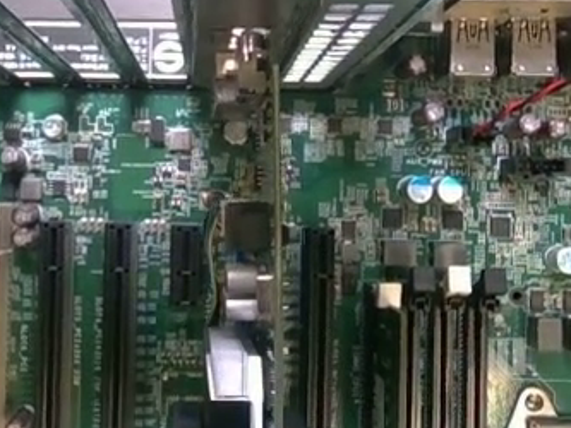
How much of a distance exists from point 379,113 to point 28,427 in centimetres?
14.8

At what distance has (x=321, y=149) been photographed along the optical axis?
0.716ft

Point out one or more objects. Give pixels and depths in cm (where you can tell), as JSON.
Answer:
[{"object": "motherboard", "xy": [100, 163], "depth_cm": 21.0}, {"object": "gpu", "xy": [249, 266]}]

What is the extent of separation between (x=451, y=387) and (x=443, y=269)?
0.040m

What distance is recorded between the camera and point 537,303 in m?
0.225

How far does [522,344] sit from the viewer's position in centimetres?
22.6

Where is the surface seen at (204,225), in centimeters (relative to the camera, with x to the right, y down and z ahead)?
(-2.6, 0.3, 21.3)

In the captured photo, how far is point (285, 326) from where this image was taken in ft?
0.711

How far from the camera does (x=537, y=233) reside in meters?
0.226

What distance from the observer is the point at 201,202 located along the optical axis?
0.702 ft

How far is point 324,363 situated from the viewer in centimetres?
21.3

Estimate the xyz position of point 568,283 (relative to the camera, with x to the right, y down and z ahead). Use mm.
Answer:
(87, 21, 227)

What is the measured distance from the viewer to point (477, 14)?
7.93 inches

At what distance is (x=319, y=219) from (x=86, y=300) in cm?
7.8

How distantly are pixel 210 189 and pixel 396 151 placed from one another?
60 millimetres

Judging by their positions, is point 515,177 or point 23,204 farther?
point 515,177
